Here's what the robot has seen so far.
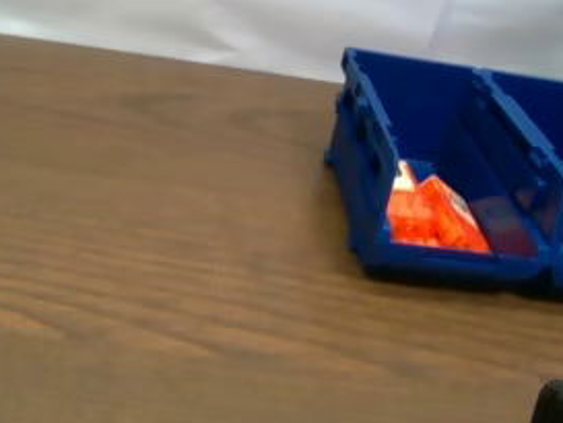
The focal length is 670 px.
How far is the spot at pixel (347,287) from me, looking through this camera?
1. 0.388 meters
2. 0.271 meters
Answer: 1.
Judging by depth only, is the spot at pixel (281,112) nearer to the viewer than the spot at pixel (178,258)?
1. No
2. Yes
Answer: 1.
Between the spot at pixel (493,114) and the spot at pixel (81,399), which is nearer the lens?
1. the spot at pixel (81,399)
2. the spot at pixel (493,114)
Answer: 1.
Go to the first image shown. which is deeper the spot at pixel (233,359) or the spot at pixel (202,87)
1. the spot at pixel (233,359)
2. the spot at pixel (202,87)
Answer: 2.
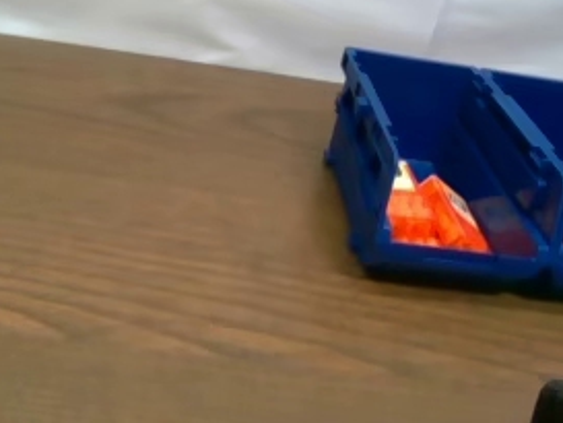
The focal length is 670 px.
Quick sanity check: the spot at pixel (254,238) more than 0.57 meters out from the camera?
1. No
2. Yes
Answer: 1.
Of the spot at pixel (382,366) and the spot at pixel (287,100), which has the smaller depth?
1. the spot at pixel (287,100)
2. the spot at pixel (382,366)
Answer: 2.
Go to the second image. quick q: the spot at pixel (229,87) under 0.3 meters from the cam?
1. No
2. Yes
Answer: 1.
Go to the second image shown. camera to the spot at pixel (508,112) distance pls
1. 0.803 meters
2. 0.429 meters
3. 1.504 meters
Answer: 2.
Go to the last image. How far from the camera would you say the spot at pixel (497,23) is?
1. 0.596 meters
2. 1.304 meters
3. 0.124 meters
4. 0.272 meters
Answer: 1.
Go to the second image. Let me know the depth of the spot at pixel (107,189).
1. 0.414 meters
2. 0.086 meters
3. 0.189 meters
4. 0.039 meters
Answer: 1.
